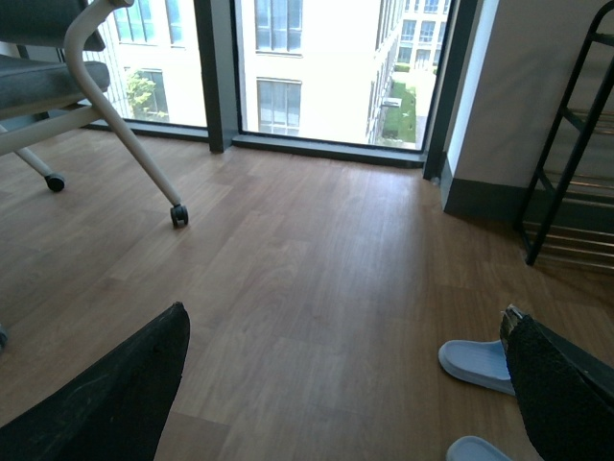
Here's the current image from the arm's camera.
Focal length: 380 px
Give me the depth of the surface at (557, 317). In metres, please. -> 0.785 m
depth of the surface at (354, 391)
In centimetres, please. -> 63.7 cm
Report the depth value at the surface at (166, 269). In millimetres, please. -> 904 mm
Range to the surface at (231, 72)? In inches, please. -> 60.7 in
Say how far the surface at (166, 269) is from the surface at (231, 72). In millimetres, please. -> 977 mm
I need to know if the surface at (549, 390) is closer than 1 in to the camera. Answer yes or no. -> No
